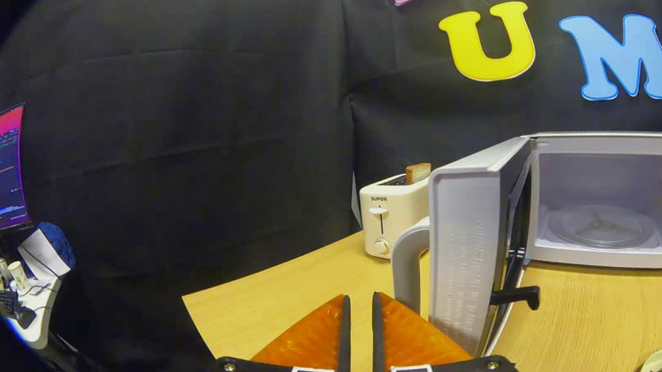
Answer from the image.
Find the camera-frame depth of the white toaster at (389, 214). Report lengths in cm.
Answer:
46.0 cm
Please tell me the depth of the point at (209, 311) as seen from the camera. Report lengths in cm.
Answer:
37.0 cm
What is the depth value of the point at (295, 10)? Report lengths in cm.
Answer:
82.8 cm
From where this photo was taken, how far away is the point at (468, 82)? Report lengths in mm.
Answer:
666 mm
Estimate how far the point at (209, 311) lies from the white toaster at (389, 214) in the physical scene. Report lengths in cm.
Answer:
36.5 cm
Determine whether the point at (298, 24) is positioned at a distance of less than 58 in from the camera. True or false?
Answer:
true
